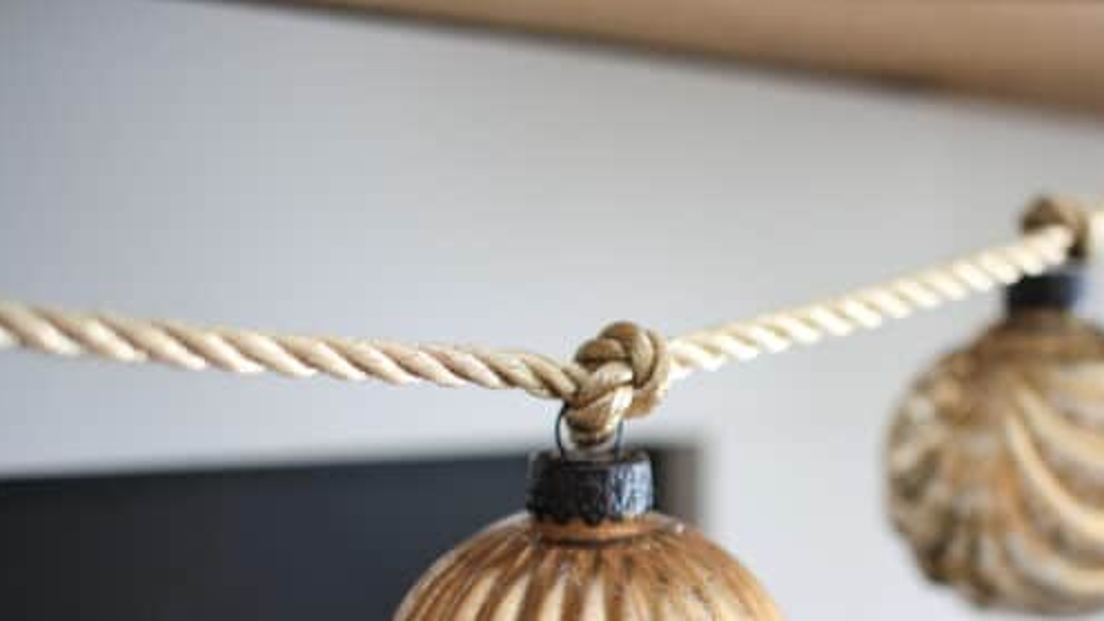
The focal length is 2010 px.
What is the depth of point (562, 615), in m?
0.36
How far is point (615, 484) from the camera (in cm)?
37.1
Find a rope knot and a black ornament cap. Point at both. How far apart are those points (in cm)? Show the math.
Rope knot: pixel (617, 381), depth ≈ 36.1 cm
Black ornament cap: pixel (588, 486), depth ≈ 37.0 cm
Gap across the image ≈ 2.0 cm
Depth gap = 37.0 − 36.1 = 0.9 cm
Total distance = √(gap across the image² + depth gap²) = √(2.0² + 0.9²) = 2.2 cm
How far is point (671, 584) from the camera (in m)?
0.37
